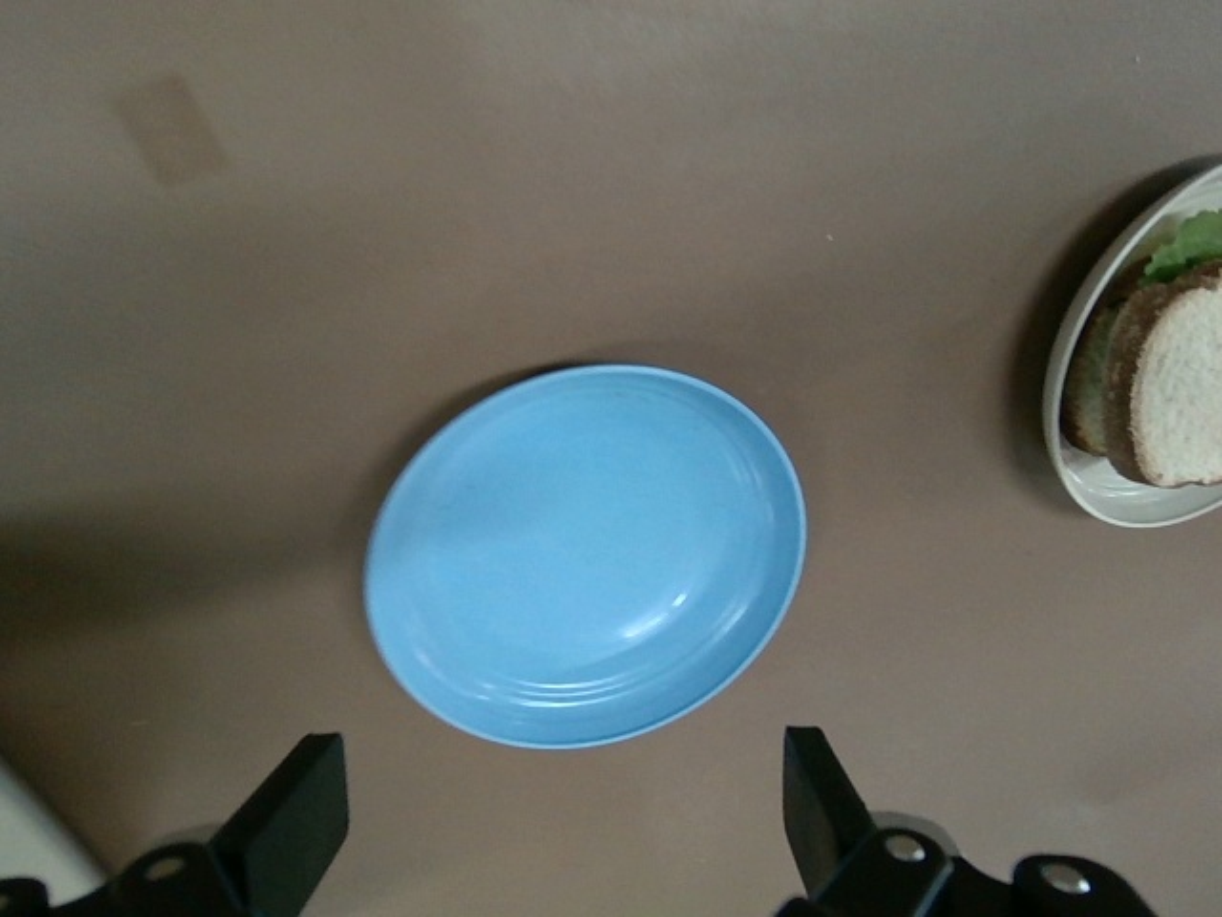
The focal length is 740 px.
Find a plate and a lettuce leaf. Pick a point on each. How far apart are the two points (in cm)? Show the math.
Plate: at (587, 553), depth ≈ 34.4 cm
Lettuce leaf: at (1194, 247), depth ≈ 33.9 cm
Difference in the image plane ≈ 31.4 cm
Depth difference = 34.4 - 33.9 = 0.5 cm
Distance = sqrt(difference in the image plane^2 + depth difference^2) = sqrt(31.4^2 + 0.5^2) = 31.4 cm
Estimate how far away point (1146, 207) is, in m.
0.352
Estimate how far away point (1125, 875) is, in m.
0.628
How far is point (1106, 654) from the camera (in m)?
0.490
